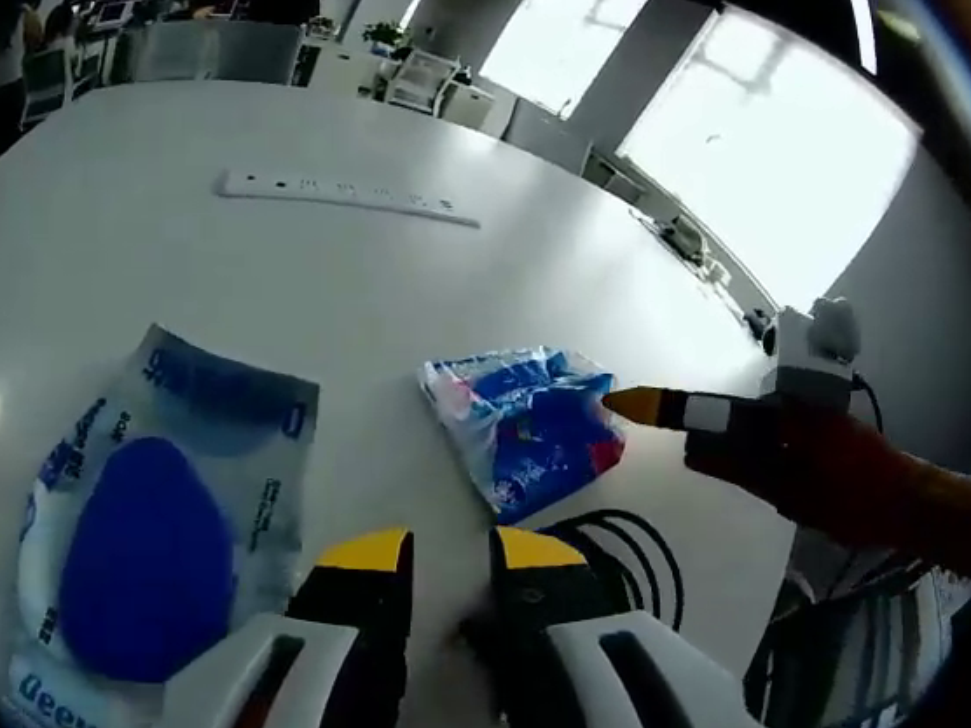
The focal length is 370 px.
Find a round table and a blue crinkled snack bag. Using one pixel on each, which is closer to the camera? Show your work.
Round table: at (406, 287), depth ~ 27.6 cm
Blue crinkled snack bag: at (526, 432), depth ~ 20.8 cm
Compare the depths: 20.8 < 27.6
Closer to the camera: blue crinkled snack bag
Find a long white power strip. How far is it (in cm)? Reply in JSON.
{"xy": [344, 198], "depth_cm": 32.5}
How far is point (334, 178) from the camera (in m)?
0.345
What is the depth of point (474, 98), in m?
2.632
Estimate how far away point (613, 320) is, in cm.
41.4
